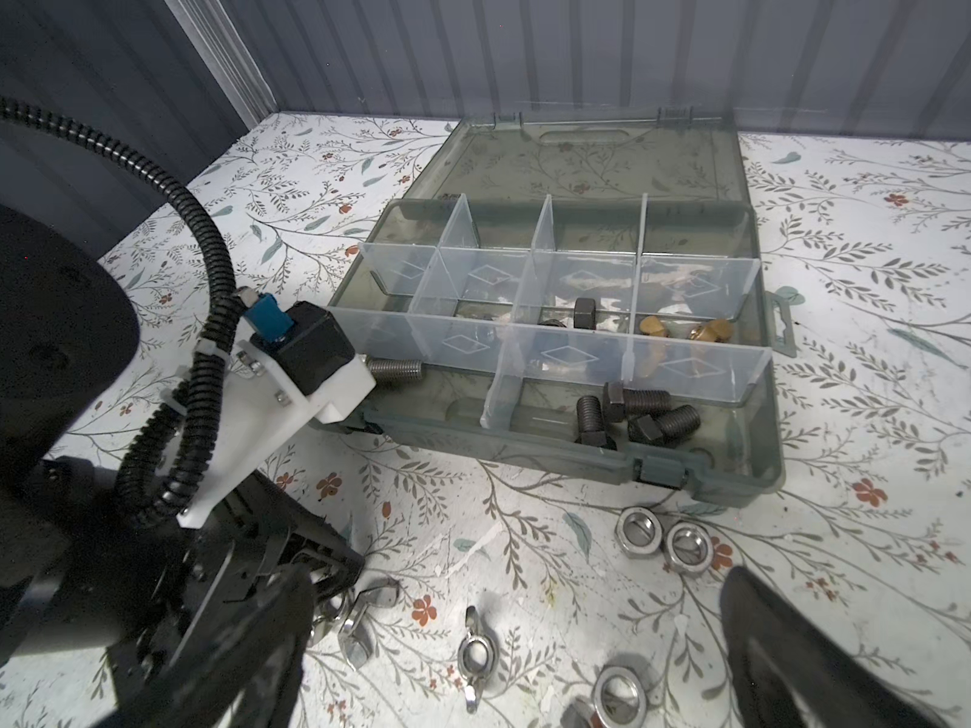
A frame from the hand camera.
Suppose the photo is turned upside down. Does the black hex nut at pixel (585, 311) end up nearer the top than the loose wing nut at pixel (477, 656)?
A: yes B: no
B

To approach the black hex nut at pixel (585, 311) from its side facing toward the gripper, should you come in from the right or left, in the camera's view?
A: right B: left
B

